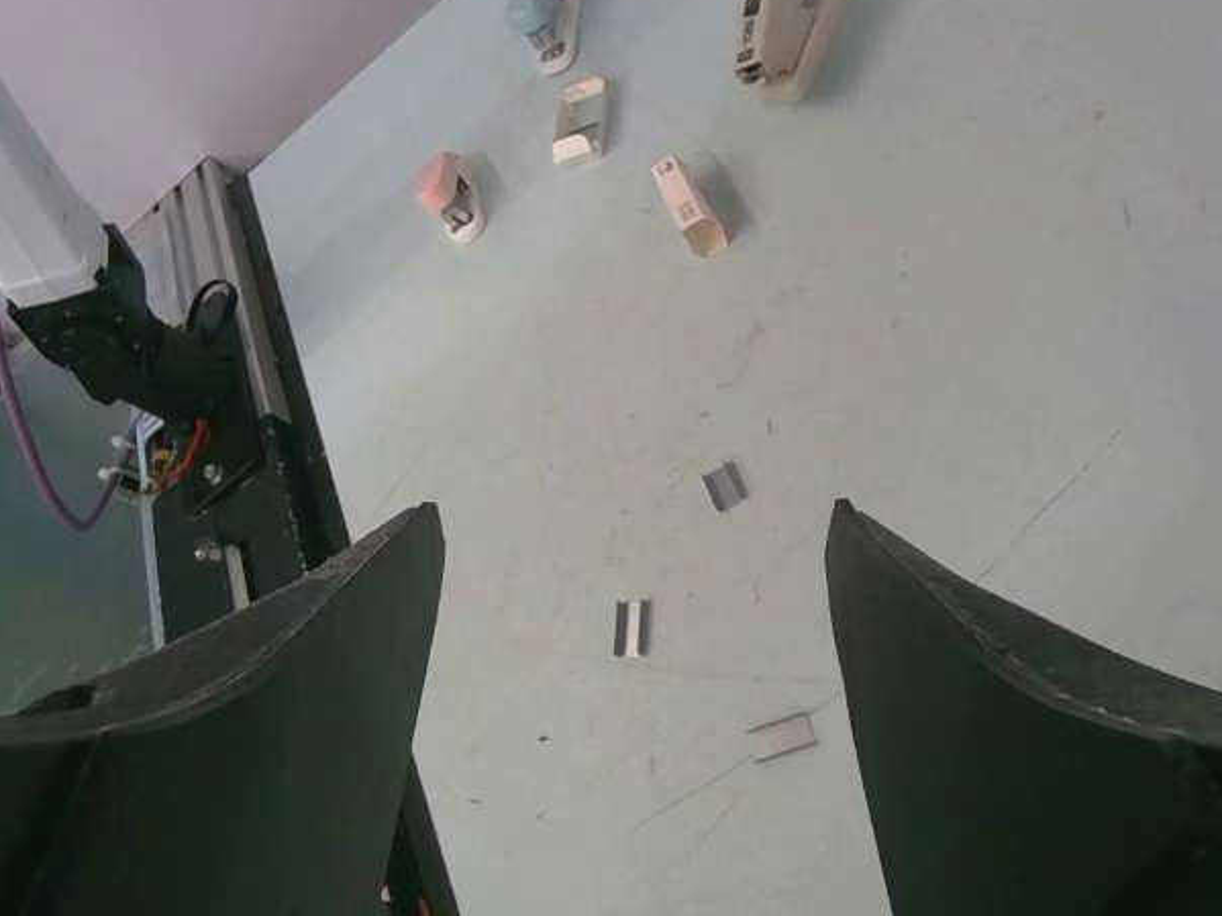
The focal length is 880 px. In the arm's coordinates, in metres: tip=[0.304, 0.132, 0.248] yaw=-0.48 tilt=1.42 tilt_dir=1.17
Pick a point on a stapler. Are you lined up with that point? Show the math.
Stapler: pixel (794, 47)
Where the gripper would land if lowered vertically: (918, 741)
Offset right in the image ≈ -0.002 m
Offset up in the image ≈ 0.355 m
Image right, in the arm's axes = (cos(yaw), sin(yaw)) = (cos(-0.48), sin(-0.48)) = (0.887, -0.462)
Image up, in the arm's axes = (-sin(yaw), cos(yaw)) = (0.462, 0.887)
Move = offset right × image right + offset up × image up = -0.002 × (0.887, -0.462) + 0.355 × (0.462, 0.887) = (0.162, 0.316) m
Target = tip + move = (0.304, 0.132) + (0.162, 0.316) = (0.466, 0.448) m
Distance to move = √(0.162² + 0.316²) = 0.355 m
Lined up (within 0.02 m)? 0.355 ≥ 0.02, so no
